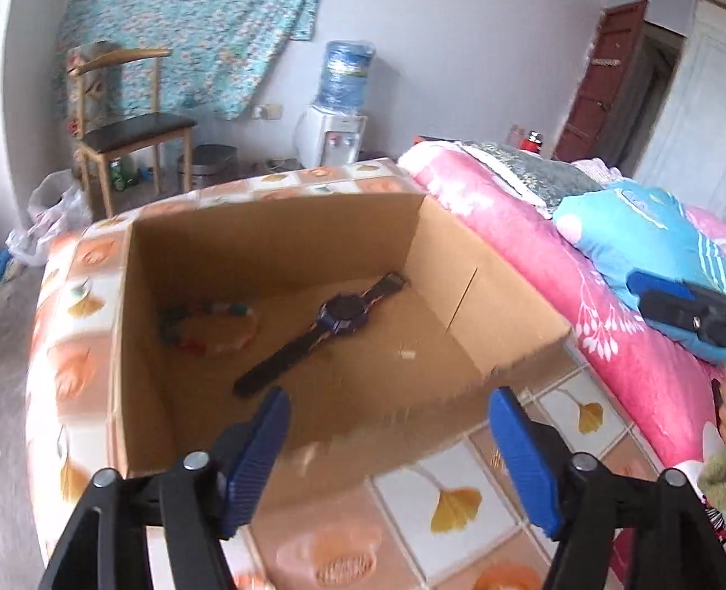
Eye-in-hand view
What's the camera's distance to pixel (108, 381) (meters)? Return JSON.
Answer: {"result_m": 0.233}
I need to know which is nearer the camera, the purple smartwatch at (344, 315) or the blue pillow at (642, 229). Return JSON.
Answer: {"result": "purple smartwatch"}
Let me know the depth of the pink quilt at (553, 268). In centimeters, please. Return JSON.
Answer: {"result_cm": 47.8}
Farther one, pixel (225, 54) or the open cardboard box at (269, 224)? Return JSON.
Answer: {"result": "pixel (225, 54)"}
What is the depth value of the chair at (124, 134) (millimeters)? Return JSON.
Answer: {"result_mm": 860}
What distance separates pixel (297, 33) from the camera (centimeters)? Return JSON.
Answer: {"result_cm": 134.0}
